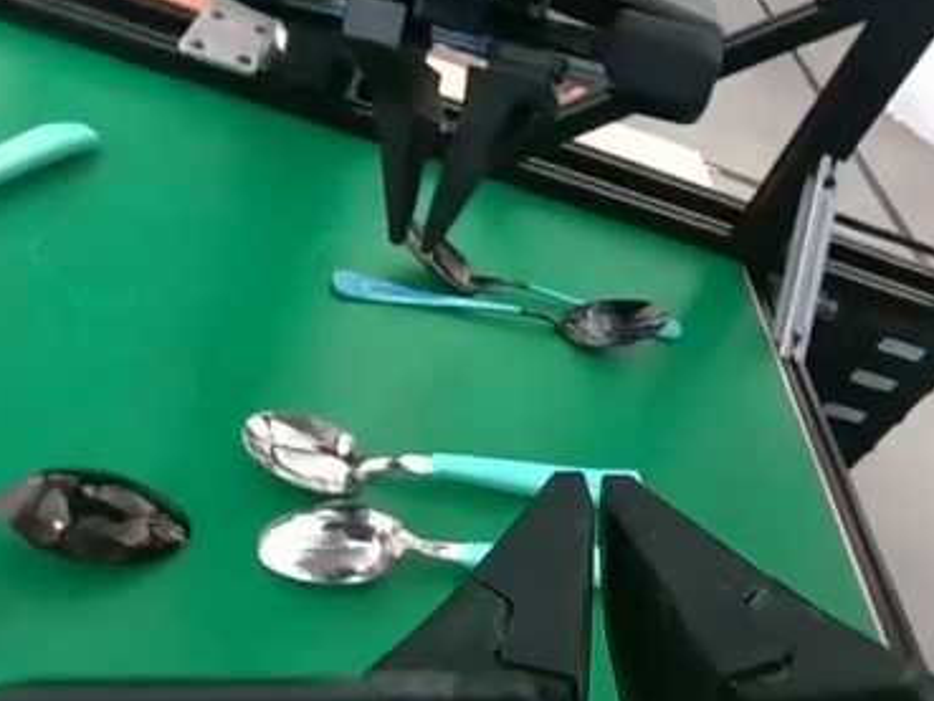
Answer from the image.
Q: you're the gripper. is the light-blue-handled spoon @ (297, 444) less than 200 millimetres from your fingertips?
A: No.
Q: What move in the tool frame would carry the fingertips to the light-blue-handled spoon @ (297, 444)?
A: 106 millimetres to the left, 95 millimetres down, 219 millimetres forward.
